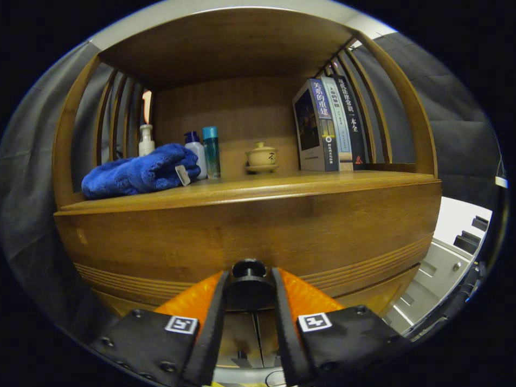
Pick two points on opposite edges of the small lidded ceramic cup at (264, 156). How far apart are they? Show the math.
Actual size ≈ 7.6 cm
Endpoints: (247, 158), (277, 156)
Size in the image = √((277 − 247)² + (158 − 156)²) = 30 px
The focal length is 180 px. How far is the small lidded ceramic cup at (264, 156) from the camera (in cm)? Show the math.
Depth = focal length × actual size / size in the image = 180 × 7.6 / 30 = 45.6 cm
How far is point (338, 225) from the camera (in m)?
0.154
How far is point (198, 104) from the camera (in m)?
0.467
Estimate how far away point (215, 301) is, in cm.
9.8
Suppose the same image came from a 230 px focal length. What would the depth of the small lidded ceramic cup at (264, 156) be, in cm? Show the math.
Depth = focal length × actual size / size in the image = 230 × 7.6 / 30 = 58.3 cm
